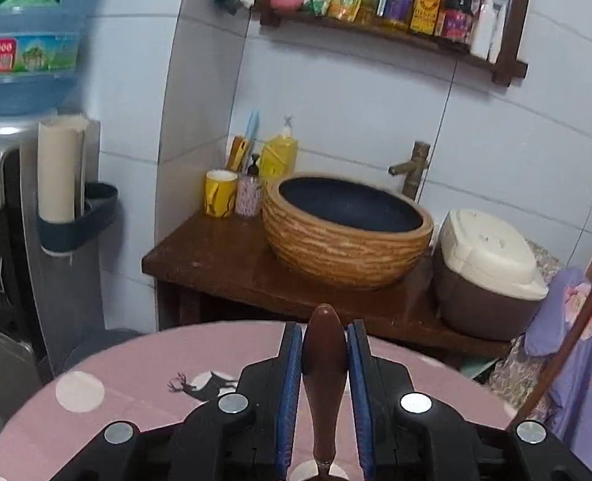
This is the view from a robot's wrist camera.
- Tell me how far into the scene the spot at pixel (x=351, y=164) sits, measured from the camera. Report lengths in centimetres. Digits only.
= 106.8
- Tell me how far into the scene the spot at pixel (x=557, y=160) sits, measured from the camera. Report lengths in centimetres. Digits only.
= 93.6
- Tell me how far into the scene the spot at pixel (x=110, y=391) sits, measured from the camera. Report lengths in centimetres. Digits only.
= 43.0
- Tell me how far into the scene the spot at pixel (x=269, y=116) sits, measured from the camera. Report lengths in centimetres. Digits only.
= 105.2
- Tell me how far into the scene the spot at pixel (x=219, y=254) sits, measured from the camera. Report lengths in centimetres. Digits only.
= 82.3
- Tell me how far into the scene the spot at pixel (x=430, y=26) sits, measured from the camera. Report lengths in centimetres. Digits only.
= 79.6
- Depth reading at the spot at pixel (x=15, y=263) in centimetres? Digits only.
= 55.3
